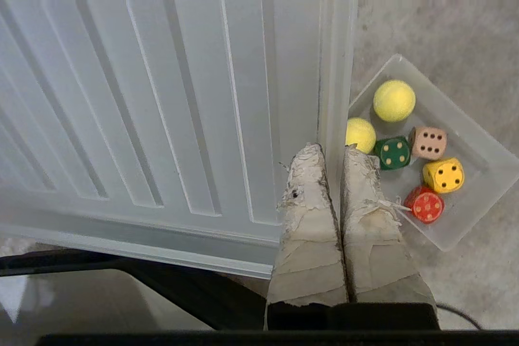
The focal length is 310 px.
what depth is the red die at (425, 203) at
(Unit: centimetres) about 48.7 centimetres
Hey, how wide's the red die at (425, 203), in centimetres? about 5.8 centimetres
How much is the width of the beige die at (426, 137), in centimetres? about 5.6 centimetres
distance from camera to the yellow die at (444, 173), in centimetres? about 48.1 centimetres
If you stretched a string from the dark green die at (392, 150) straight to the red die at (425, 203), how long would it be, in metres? about 0.099 metres
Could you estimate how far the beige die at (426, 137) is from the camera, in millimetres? about 478 millimetres
